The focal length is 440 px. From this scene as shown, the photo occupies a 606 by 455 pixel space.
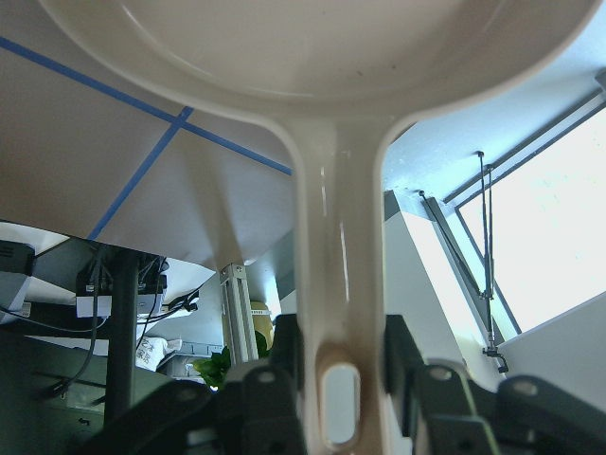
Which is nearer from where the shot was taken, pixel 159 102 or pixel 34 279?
pixel 159 102

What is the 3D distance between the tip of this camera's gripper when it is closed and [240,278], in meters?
0.571

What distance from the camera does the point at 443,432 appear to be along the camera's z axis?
0.080 meters

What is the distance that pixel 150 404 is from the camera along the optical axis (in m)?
0.099

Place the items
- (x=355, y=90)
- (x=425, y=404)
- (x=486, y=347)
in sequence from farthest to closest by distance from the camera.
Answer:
(x=486, y=347), (x=355, y=90), (x=425, y=404)

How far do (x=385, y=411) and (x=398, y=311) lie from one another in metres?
2.020

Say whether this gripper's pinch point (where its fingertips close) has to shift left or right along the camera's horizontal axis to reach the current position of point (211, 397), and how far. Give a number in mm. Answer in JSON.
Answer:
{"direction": "left", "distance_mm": 35}

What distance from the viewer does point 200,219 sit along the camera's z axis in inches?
23.92

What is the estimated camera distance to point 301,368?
144 millimetres

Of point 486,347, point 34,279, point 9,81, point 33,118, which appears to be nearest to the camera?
point 9,81

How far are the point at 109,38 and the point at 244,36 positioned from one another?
2.34 inches

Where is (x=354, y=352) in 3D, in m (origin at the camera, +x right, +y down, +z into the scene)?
(0.015, 0.042, 0.149)

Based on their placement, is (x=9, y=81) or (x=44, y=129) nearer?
(x=9, y=81)

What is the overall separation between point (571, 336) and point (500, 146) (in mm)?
879

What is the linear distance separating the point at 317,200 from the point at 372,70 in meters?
0.088

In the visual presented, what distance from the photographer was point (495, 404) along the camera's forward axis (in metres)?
0.104

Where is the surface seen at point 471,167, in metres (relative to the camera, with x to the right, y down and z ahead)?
(0.754, -0.277, 2.081)

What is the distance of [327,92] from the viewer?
0.204 meters

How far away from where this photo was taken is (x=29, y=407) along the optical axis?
577 mm

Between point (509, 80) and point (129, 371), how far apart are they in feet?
2.140

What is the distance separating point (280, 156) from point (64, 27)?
1.353 ft

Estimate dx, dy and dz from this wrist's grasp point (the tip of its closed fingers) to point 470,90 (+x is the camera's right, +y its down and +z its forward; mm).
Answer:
(46, -88, 1)

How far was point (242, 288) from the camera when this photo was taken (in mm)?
712

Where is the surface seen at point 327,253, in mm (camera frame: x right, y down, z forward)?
(6, 9, 149)

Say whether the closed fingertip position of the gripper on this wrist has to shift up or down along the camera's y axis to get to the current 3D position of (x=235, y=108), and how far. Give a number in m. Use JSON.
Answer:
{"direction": "up", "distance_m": 0.077}

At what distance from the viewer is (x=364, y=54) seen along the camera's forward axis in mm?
202

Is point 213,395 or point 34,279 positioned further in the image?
point 34,279
